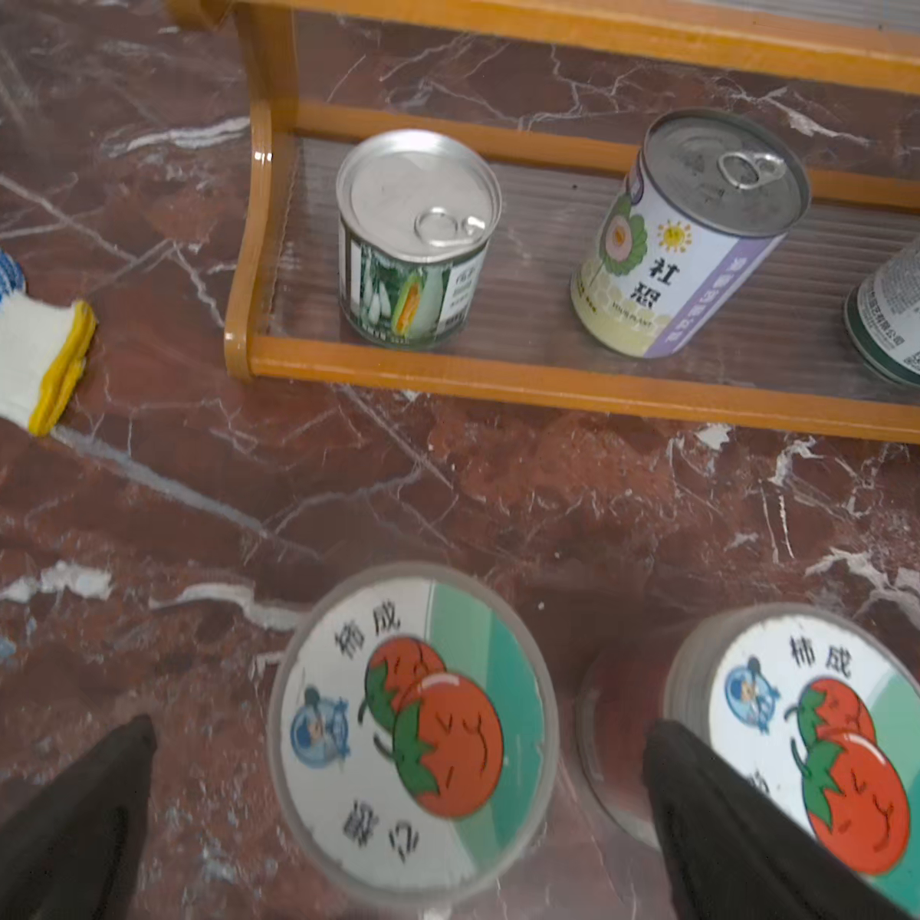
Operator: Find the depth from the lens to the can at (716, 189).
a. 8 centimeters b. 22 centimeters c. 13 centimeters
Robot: b
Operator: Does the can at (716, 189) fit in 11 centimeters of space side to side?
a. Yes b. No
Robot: a
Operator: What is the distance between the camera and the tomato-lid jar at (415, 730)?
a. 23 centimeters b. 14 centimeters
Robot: b
